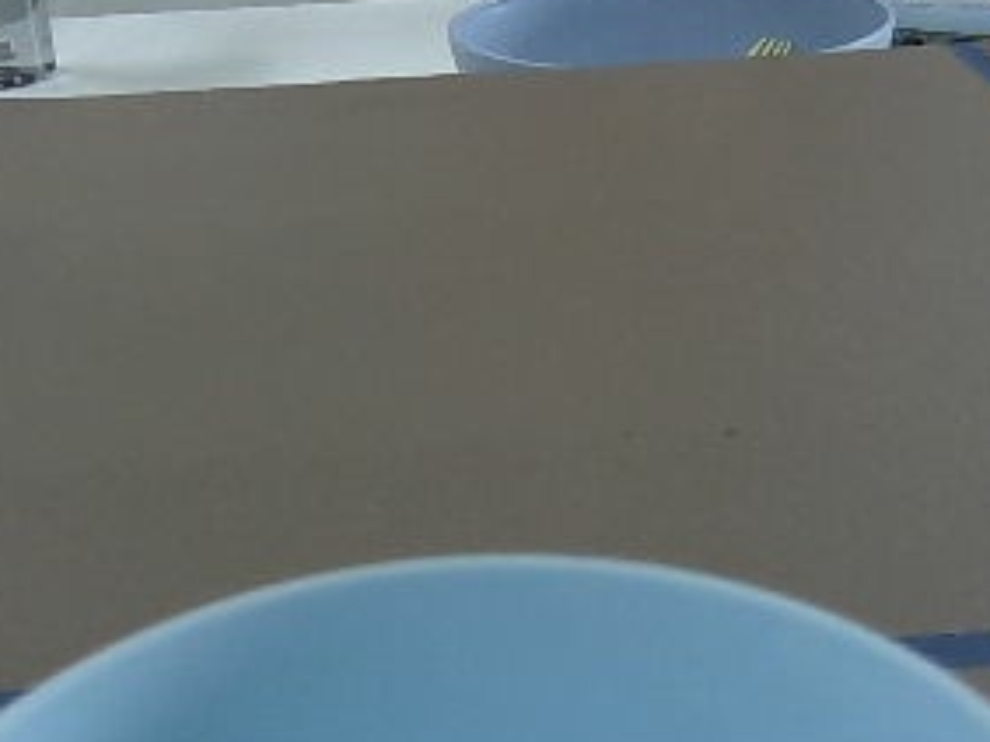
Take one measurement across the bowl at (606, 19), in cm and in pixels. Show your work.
Real size ≈ 19.6 cm
Edges: (448, 29), (885, 7)
Size in the image = √((885 - 448)² + (29 - 7)²) = 438 px
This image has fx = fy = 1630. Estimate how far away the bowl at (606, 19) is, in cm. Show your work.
Distance = focal length · real size / size in the image = 1630 · 19.6 / 438 = 72.9 cm
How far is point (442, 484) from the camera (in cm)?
32.8
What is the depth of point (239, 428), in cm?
35.7
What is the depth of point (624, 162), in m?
0.516
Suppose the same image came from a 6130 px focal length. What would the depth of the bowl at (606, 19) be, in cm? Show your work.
Distance = focal length · real size / size in the image = 6130 · 19.6 / 438 = 274.3 cm
